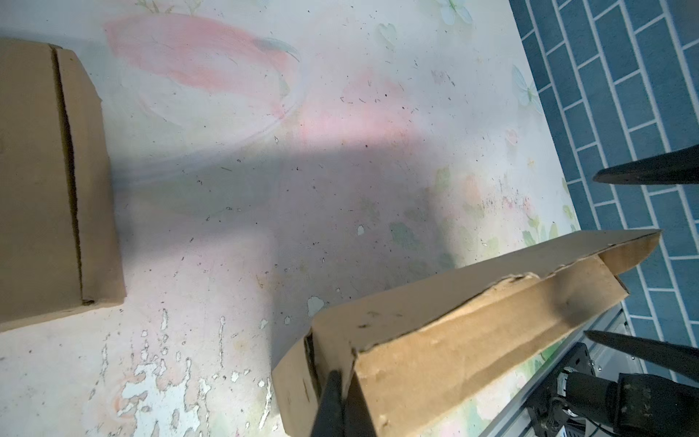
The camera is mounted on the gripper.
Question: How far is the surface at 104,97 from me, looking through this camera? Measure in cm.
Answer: About 21.5 cm.

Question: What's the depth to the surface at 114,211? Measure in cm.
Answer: It's roughly 20.7 cm from the lens.

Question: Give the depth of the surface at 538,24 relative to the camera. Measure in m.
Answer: Depth: 0.574 m.

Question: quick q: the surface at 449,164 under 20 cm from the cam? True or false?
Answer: false

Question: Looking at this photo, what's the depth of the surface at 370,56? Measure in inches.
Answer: Looks like 13.8 in.

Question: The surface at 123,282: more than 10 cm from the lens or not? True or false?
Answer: true

